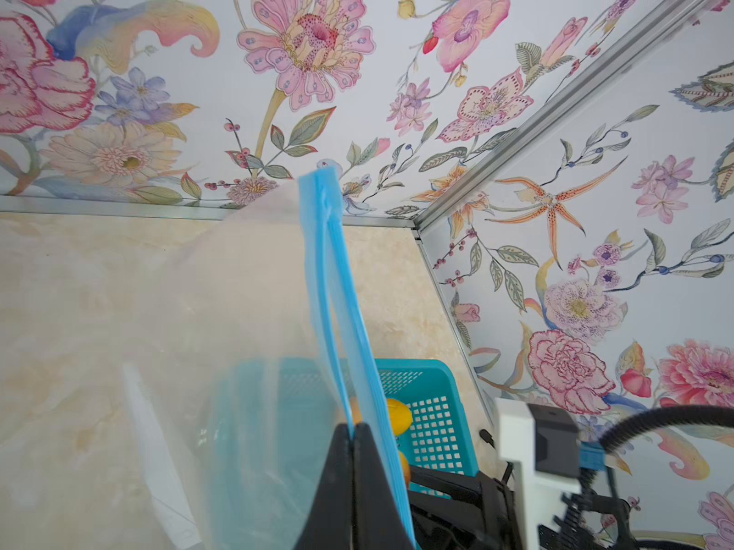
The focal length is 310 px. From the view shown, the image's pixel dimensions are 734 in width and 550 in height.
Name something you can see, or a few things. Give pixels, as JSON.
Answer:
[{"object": "zip-top bag", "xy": [251, 310]}]

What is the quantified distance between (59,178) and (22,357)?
202mm

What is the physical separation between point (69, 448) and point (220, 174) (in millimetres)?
349

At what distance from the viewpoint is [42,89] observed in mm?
276

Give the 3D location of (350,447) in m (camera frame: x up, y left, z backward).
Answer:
(-0.043, 0.005, -0.083)

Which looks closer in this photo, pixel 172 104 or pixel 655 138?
pixel 172 104

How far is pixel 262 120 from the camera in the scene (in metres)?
0.396

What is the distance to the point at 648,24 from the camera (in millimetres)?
485

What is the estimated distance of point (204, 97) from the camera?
340 mm

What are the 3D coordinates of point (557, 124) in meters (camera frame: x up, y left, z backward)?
(0.273, -0.366, -0.607)

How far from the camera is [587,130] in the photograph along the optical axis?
0.574 m

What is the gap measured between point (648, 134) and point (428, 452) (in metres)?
0.593

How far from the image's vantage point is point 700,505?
0.499 metres

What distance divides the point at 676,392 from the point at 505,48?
0.559 m

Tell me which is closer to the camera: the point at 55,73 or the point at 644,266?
the point at 55,73

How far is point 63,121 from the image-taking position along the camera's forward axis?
0.307 metres

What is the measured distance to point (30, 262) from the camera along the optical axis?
333 millimetres

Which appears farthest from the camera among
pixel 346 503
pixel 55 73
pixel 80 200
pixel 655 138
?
pixel 655 138
